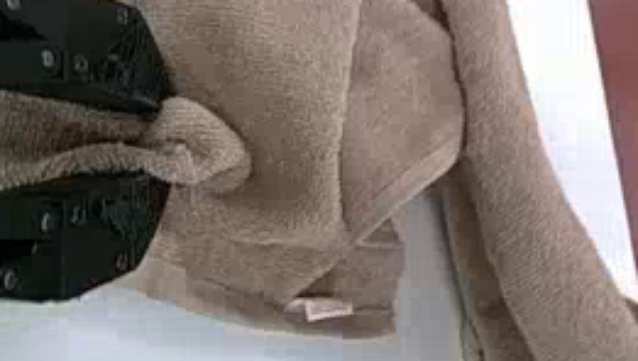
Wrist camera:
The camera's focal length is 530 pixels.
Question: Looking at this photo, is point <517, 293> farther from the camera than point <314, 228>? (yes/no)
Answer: Yes.

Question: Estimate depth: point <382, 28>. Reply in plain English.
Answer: The estimated depth of point <382, 28> from the camera is 9.1 in.

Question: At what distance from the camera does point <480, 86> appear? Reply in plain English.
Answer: The distance between the lens and point <480, 86> is 9.6 in.

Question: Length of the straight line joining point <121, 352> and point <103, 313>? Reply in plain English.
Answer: As the crow flies, point <121, 352> to point <103, 313> is 0.7 in.

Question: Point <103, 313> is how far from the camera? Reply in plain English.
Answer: The distance from the camera to point <103, 313> is 8.5 in.

